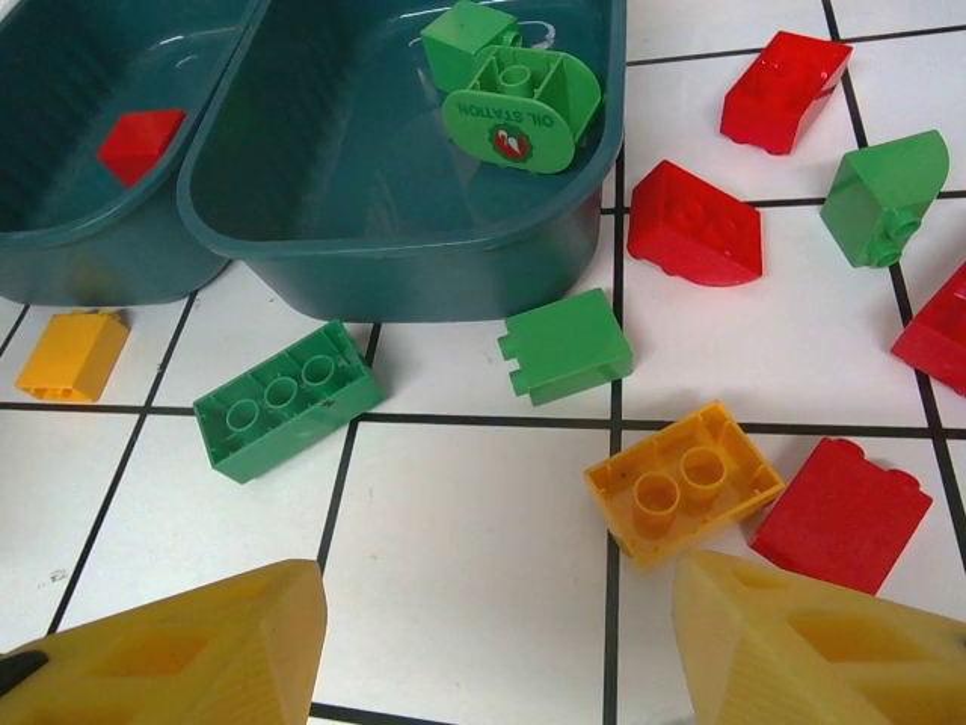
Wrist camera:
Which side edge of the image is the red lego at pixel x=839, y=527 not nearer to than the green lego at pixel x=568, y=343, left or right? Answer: left
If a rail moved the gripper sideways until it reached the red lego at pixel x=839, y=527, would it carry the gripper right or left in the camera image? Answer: right
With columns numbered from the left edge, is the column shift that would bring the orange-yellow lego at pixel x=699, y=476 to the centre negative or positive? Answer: negative
